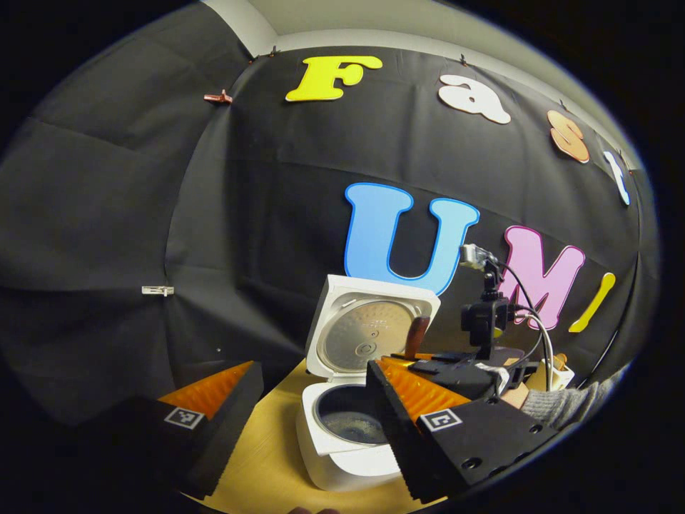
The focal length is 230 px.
Quick one: depth of pixel (146, 243)? Tell me briefly. Answer: Close to 0.425 m.
Give me the depth of pixel (239, 323). Tell me briefly. Answer: Roughly 0.643 m from the viewpoint.
Estimate the true distance between pixel (398, 308) and pixel (146, 243). Tell me briefly. Answer: Somewhere around 0.620 m.
What distance separates pixel (398, 308) from the camera? Answer in a sentence. Answer: That's 0.397 m.
Depth ordering question: pixel (471, 287) in front of pixel (267, 333) relative to the camera? Answer: yes
If I'm looking through this camera, how far away is pixel (212, 382)? Answer in a sentence. Answer: I'd say 0.094 m.
